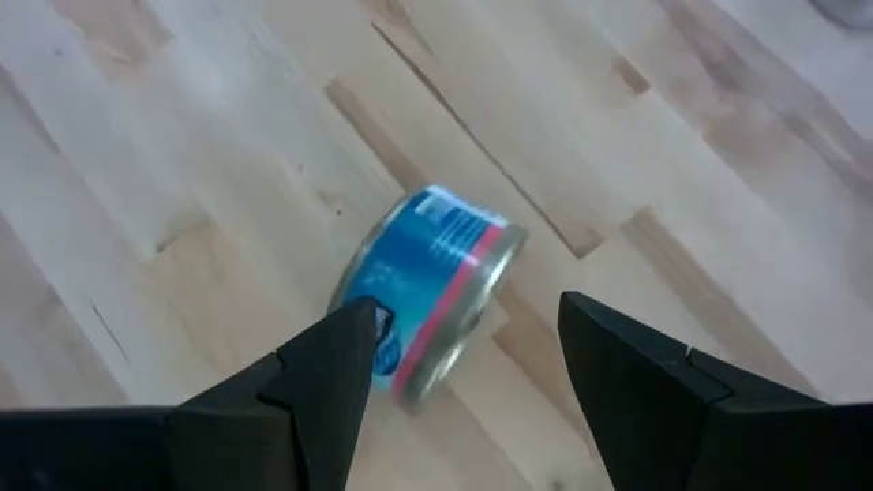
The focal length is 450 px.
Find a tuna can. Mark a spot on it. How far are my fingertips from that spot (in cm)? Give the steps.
Where the fingertips would meet: at (477, 318), depth ≈ 10.9 cm
Tuna can: at (438, 251), depth ≈ 14.6 cm
Forward = object depth - fingertip depth = 14.6 - 10.9 = 3.7 cm
Right of the fingertips ≈ -0.9 cm
Down from the fingertips ≈ -1.6 cm
Distance = sqrt(forward^2 + right^2 + down^2) = sqrt(3.7^2 + (-0.9)^2 + (-1.6)^2) = 4.1 cm
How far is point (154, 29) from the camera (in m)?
0.248
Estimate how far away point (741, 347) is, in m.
0.209
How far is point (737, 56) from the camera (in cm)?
22.4
